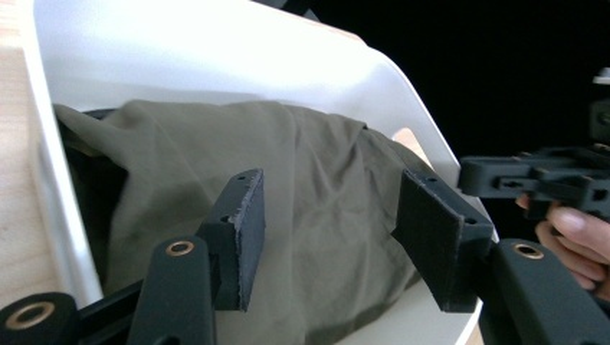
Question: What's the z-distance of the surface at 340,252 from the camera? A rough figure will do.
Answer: about 21 cm

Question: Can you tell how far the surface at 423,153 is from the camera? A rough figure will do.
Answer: about 29 cm

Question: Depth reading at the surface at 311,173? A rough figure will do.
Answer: about 20 cm

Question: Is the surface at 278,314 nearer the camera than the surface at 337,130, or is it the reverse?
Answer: the surface at 278,314

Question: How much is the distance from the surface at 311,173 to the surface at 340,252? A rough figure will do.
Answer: about 6 cm

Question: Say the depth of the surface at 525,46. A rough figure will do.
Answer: about 101 cm

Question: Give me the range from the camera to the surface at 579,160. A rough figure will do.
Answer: about 23 cm

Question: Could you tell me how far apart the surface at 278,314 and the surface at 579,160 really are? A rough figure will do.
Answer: about 24 cm

